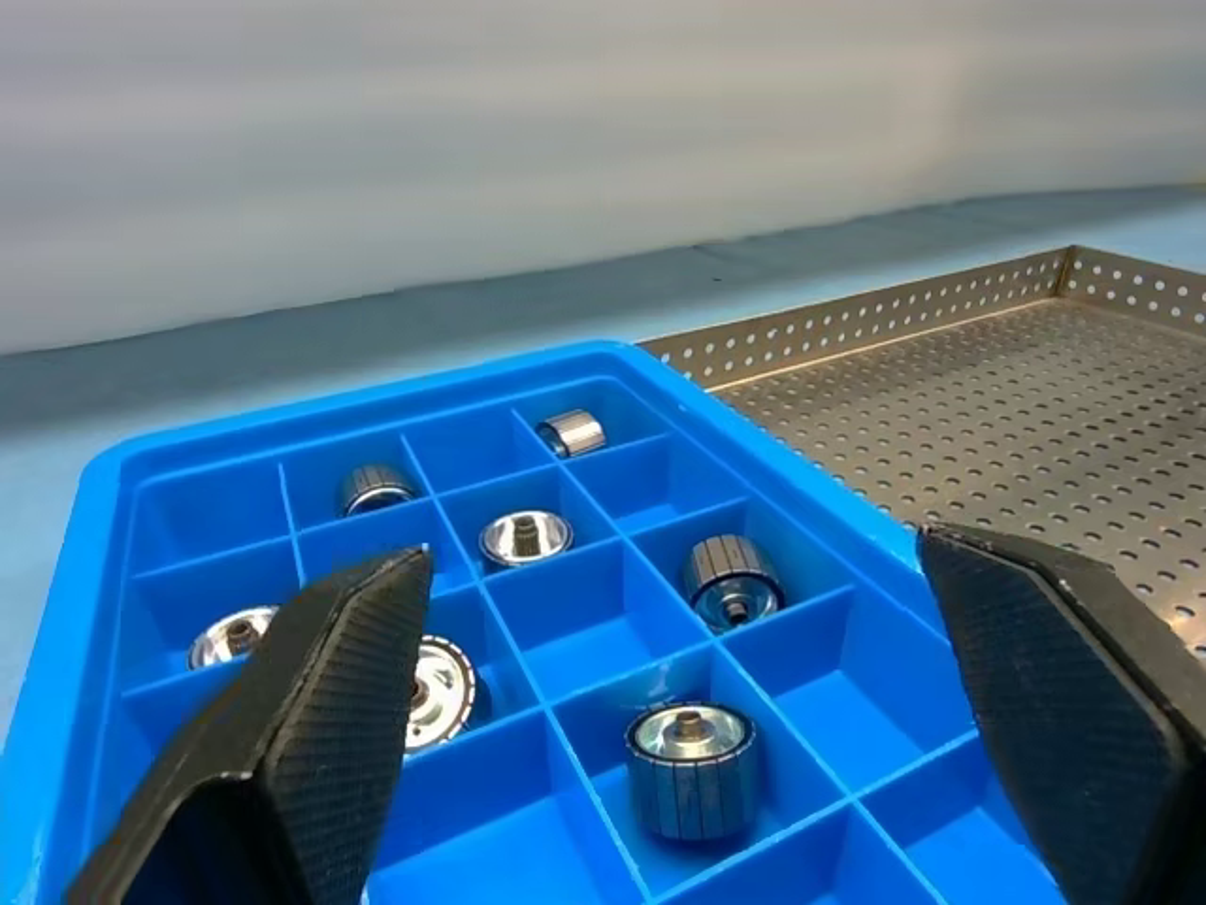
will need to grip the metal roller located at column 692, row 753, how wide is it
1.3 inches

